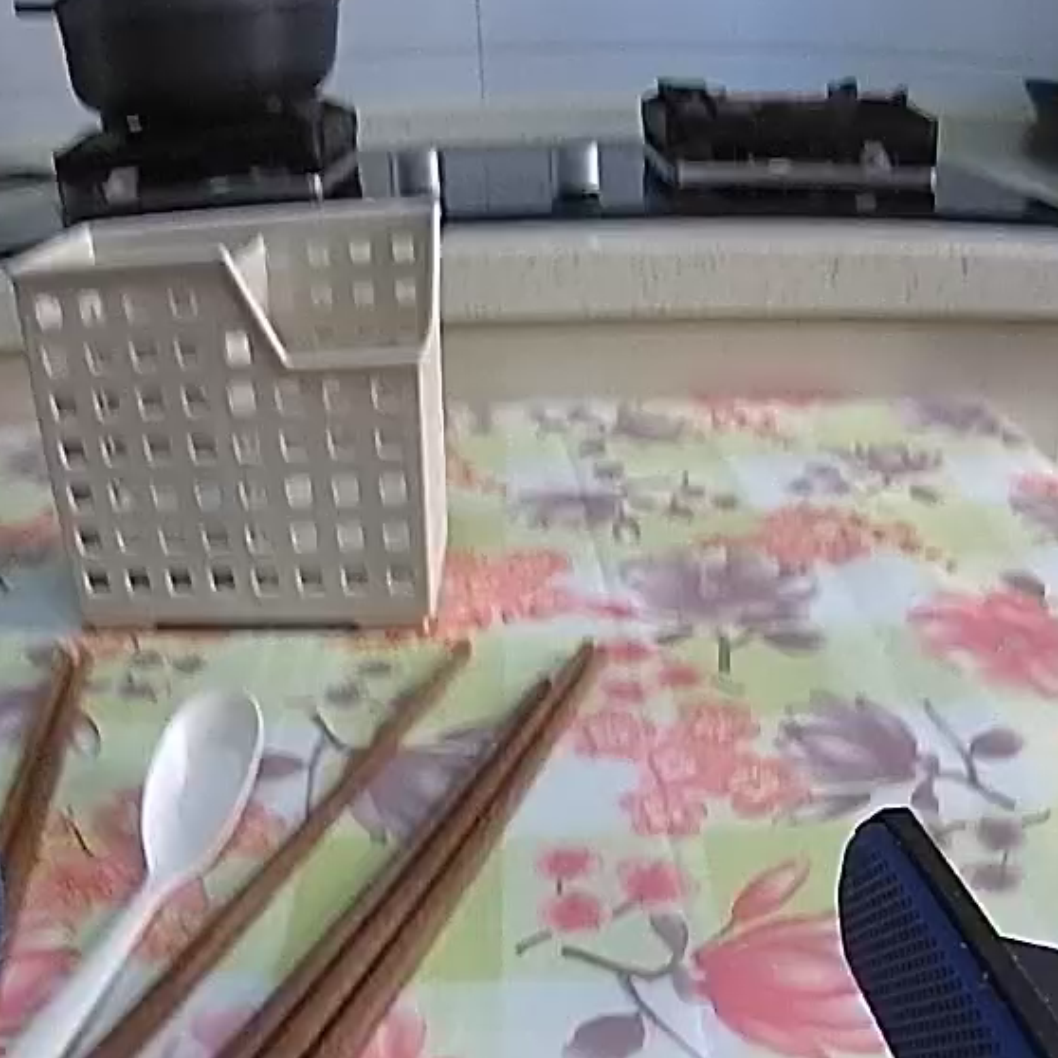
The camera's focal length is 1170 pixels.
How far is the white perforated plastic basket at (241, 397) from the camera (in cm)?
43.2
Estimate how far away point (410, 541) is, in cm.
42.5
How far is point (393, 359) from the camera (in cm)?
39.5
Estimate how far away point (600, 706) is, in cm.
38.9
